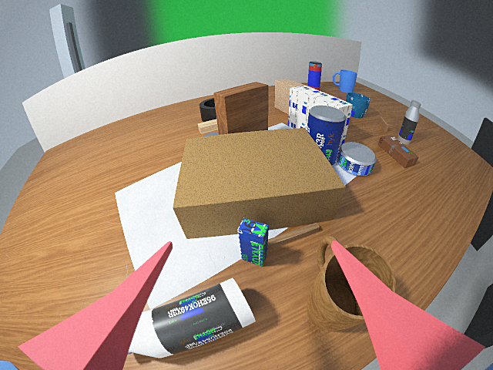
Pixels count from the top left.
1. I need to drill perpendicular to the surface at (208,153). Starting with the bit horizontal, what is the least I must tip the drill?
90 deg.
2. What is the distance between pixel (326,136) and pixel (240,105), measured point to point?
171 millimeters.
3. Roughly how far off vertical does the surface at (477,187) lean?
90 deg.
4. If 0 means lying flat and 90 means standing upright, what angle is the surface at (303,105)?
90 deg.
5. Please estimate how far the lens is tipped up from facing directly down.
48 deg.
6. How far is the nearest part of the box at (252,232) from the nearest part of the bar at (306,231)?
7 millimeters.
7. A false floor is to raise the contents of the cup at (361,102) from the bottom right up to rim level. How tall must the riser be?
59 millimeters.
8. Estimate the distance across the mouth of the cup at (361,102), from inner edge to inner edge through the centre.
76 millimeters.
